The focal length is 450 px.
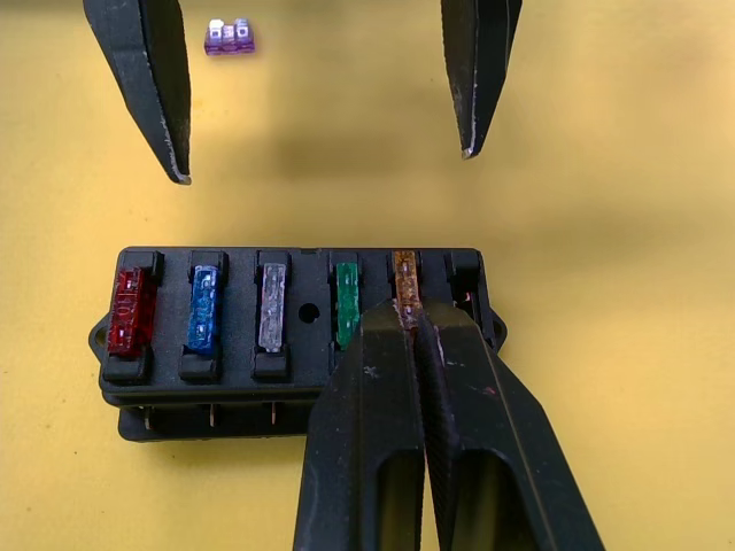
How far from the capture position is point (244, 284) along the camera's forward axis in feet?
0.347

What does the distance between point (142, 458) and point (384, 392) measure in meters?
0.081

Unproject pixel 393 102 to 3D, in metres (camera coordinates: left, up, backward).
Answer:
(-0.010, 0.061, -0.163)

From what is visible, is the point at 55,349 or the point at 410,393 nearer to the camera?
the point at 410,393

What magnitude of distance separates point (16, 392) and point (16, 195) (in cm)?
6.0

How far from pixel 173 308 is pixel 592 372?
11.5cm

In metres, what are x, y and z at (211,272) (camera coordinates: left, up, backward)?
(0.034, 0.000, -0.101)

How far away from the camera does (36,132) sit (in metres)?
0.145

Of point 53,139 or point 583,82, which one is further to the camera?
point 583,82

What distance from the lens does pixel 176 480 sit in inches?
4.38

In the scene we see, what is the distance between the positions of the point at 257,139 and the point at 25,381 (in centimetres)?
9.7

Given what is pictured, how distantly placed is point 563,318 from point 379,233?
0.062m

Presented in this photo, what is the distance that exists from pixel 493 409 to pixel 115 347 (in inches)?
2.97

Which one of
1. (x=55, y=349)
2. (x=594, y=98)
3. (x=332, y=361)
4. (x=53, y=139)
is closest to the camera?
(x=332, y=361)

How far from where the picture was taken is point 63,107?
0.490ft

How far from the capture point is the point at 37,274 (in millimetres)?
127

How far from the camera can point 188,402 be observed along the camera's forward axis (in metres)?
0.100

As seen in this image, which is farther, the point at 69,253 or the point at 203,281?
the point at 69,253

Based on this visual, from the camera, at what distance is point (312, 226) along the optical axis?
0.463 feet

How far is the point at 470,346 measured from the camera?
0.074 m

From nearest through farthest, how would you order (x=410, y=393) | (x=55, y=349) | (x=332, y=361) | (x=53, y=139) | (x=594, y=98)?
(x=410, y=393)
(x=332, y=361)
(x=55, y=349)
(x=53, y=139)
(x=594, y=98)

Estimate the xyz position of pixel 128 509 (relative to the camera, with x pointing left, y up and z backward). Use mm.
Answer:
(58, -57, -108)

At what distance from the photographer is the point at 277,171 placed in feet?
0.484
